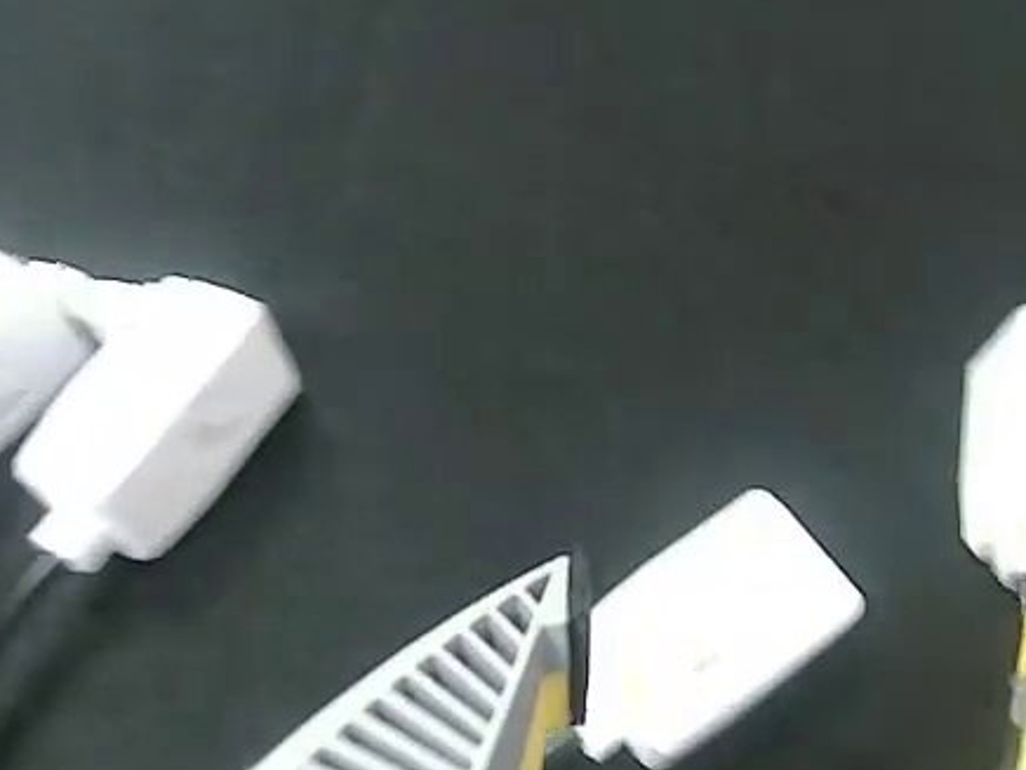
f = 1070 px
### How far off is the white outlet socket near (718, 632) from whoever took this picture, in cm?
Depth: 19.6 cm.

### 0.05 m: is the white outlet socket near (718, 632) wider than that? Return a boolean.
false

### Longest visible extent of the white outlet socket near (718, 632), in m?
Roughly 0.057 m.

